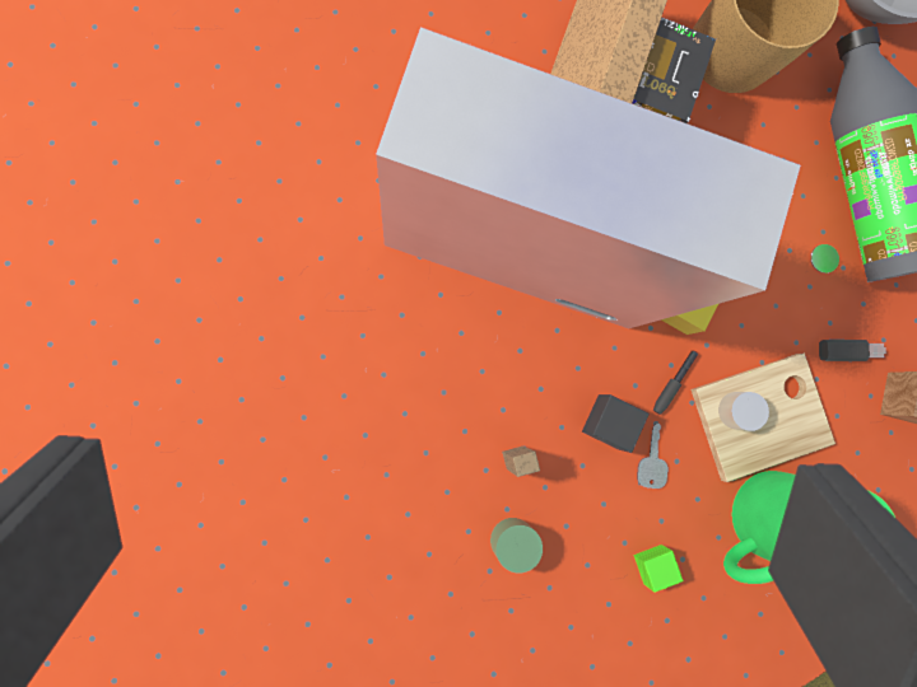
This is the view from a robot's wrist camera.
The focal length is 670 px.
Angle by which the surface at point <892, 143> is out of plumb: 61 degrees
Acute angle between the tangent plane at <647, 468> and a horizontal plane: 1 degree
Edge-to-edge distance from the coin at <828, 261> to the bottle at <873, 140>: 0.6 inches
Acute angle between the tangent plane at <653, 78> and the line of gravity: 90 degrees
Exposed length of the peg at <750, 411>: 0.9 inches
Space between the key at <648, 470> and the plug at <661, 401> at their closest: 0.3 inches
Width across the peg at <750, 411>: 1.2 inches
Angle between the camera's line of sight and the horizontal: 83 degrees
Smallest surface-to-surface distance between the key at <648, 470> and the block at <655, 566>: 1.8 inches
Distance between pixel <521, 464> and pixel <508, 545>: 2.6 inches
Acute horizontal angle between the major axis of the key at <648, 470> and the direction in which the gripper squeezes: 84 degrees
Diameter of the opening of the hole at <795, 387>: 0.8 inches
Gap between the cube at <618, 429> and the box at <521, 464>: 1.9 inches
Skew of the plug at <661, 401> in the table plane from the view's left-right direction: 56 degrees
